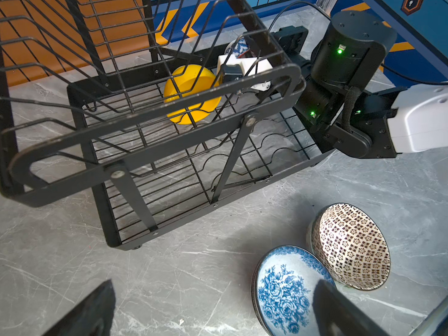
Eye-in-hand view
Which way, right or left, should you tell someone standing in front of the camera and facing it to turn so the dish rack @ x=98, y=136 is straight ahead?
right
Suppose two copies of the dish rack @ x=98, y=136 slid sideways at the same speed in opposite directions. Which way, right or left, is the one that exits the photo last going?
right
